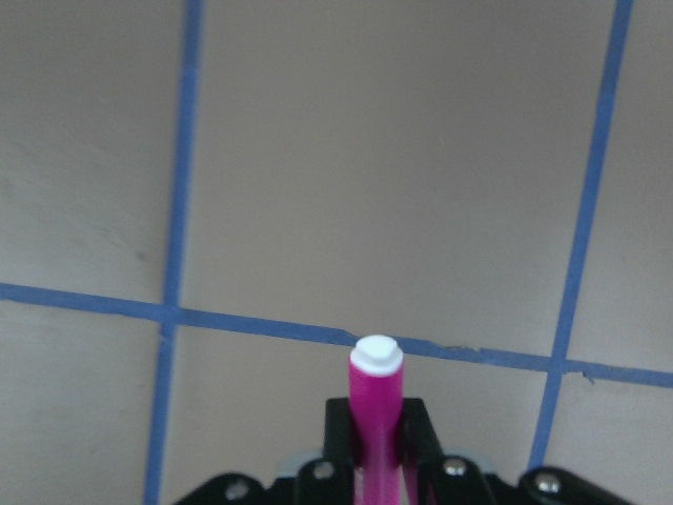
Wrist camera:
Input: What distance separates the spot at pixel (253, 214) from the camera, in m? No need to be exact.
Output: 0.28
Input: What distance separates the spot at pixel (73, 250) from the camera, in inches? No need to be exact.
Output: 11
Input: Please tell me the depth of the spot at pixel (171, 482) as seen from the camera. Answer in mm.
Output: 301
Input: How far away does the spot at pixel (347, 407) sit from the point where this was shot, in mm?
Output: 148
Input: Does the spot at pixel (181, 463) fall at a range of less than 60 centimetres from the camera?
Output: yes
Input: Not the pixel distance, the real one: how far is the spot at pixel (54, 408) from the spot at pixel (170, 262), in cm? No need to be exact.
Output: 11
